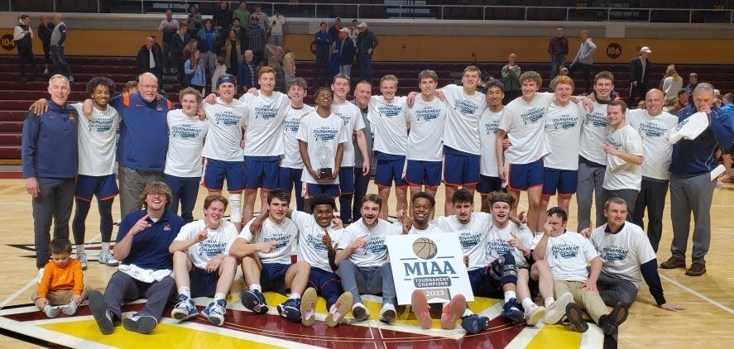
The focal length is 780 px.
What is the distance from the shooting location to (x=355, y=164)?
9.27 metres

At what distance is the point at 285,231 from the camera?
7.45m

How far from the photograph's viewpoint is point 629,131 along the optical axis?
8.28 m

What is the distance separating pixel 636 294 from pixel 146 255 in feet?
15.0

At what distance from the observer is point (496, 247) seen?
7500 mm

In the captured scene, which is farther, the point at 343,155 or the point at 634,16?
the point at 634,16

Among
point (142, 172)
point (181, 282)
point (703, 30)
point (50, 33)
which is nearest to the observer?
point (181, 282)

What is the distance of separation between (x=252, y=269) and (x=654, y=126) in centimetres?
469

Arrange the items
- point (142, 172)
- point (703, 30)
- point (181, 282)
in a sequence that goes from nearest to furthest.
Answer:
point (181, 282) → point (142, 172) → point (703, 30)

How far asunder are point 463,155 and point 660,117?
7.23 ft

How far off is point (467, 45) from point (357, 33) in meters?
5.01

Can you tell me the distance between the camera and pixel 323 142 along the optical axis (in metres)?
8.67

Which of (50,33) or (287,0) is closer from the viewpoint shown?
(50,33)

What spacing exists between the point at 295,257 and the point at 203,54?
11840mm

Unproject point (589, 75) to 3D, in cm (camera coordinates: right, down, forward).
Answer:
(619, -275, 2162)

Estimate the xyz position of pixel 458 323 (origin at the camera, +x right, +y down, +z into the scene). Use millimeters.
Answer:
(795, 1292, 6730)

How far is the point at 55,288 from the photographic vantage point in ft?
22.3

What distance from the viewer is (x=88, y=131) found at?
8031 millimetres

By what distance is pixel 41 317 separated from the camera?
6.66 metres

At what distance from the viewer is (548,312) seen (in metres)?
6.63

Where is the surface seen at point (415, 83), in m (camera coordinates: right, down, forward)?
(1.44, -2.68, 22.98)

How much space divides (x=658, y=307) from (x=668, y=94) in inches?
502

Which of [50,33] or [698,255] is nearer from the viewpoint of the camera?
[698,255]
